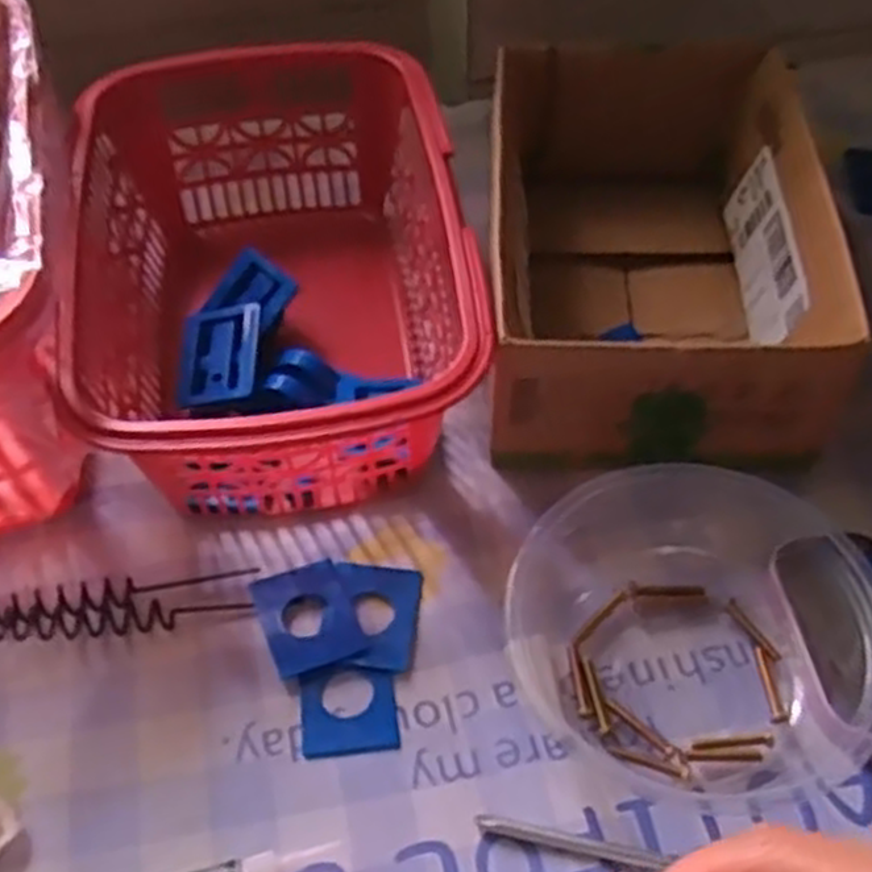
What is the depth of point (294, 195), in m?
0.369
